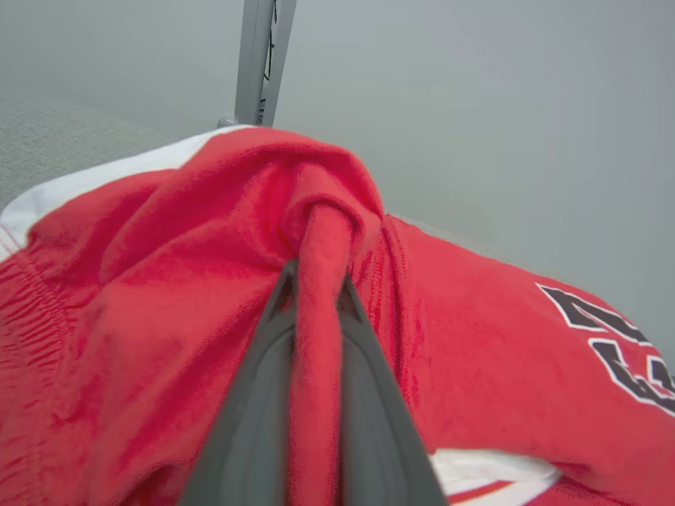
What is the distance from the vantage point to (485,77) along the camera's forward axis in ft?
1.43

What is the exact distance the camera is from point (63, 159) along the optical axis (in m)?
0.20

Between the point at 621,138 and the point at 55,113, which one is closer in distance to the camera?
the point at 55,113

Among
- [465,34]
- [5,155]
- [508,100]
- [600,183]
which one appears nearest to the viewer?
[5,155]

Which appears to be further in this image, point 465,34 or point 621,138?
point 621,138

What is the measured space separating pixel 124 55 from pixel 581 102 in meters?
0.63

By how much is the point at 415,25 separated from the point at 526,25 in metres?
0.12

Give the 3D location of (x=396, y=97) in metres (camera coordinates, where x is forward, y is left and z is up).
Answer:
(0.468, -0.080, 0.212)

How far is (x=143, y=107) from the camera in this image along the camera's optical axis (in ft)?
1.73

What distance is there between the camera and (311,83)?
0.47m

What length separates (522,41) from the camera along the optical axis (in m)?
0.40

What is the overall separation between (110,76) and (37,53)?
0.12m

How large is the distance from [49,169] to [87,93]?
45.3cm

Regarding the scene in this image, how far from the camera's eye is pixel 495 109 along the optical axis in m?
0.46

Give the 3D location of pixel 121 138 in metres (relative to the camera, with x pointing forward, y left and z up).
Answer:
(0.241, 0.158, 0.084)

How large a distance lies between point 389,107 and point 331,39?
0.12 metres

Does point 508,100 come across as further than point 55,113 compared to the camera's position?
Yes

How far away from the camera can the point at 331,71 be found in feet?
1.50

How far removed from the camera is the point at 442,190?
556 millimetres

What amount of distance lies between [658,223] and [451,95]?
393 mm

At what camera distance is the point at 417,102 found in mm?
470

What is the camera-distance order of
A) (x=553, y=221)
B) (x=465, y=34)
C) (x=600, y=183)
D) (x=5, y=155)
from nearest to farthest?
(x=5, y=155), (x=465, y=34), (x=600, y=183), (x=553, y=221)

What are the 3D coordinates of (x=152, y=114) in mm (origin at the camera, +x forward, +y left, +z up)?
(534, 300, 224)
